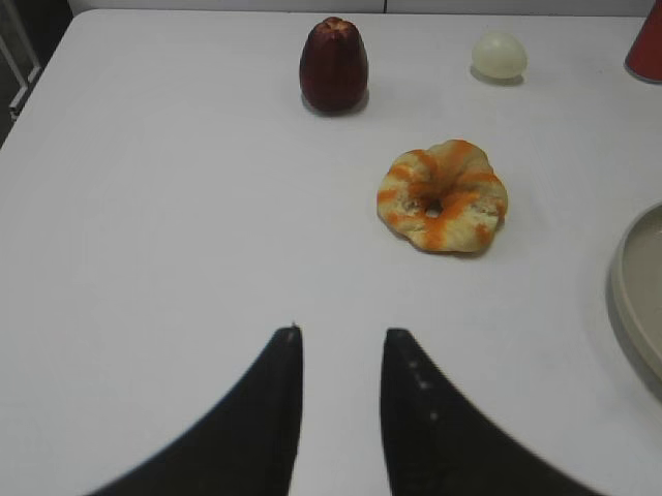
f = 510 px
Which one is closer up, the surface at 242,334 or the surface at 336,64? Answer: the surface at 242,334
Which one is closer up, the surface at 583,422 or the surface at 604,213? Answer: the surface at 583,422
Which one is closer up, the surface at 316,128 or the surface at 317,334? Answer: the surface at 317,334
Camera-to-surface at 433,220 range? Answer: 39.5 cm
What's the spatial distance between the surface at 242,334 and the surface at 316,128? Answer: 22.6 cm
